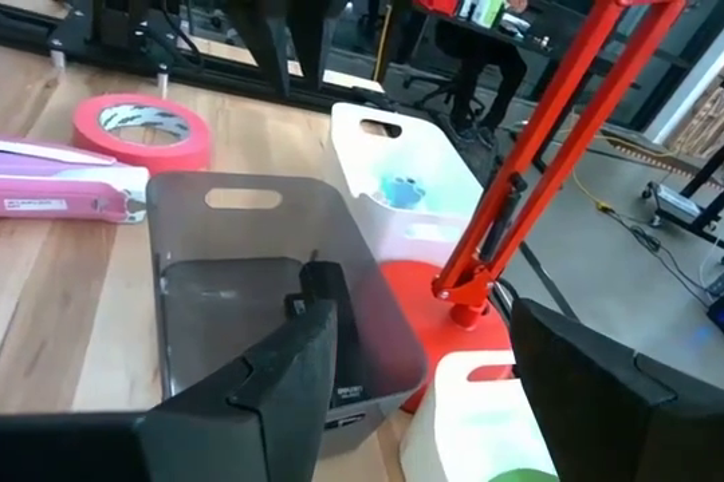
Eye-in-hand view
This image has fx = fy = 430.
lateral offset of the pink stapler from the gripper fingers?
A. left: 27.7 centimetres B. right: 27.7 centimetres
A
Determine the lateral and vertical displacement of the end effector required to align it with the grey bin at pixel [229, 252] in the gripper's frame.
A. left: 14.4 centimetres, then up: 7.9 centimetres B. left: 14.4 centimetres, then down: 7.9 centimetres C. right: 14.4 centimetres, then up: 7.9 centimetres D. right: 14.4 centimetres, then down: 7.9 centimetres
B
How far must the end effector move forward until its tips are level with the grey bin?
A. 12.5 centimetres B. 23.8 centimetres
B
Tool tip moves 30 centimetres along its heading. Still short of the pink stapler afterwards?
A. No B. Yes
A
